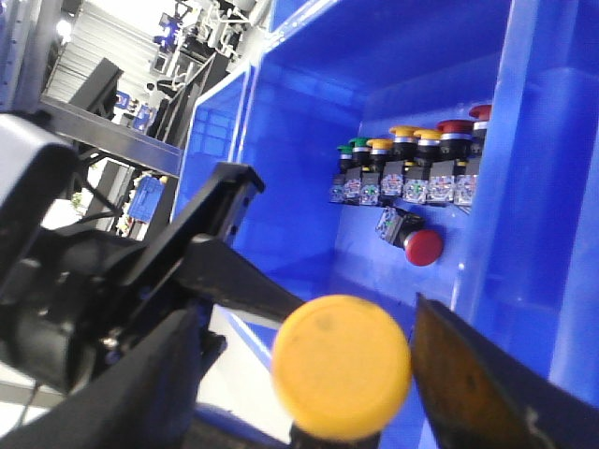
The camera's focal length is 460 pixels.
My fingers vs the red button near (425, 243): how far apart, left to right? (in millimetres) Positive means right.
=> 117
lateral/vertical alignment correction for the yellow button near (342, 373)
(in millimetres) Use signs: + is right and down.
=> (8, 5)
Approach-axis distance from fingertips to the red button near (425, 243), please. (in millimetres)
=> 305
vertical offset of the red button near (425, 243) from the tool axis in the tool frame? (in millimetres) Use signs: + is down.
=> 110
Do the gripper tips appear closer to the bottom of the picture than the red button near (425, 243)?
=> yes
